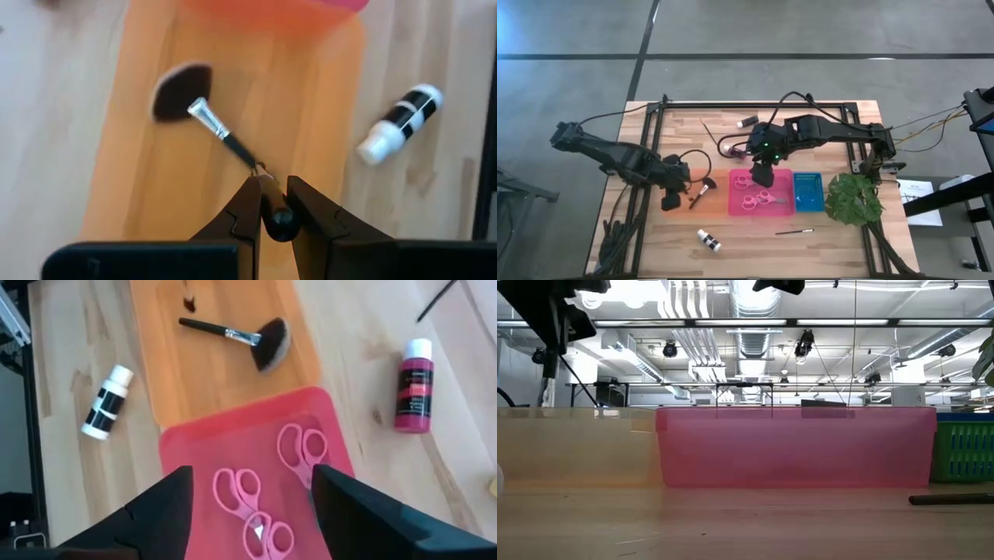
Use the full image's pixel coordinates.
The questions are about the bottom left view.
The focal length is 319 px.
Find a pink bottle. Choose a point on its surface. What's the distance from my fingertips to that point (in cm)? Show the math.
Where the fingertips would meet: at (260, 482), depth ~ 10.9 cm
Pink bottle: at (415, 386), depth ~ 32.5 cm
Forward = object depth - fingertip depth = 32.5 - 10.9 = 21.6 cm
Right of the fingertips ~ 18.1 cm
Down from the fingertips ~ -6.2 cm
Straight-line distance = sqrt(forward**2 + right**2 + down**2) = sqrt(21.6**2 + 18.1**2 + (-6.2)**2) = 28.9 cm
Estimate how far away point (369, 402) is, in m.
0.365
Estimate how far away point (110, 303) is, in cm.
47.7
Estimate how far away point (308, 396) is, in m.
0.336
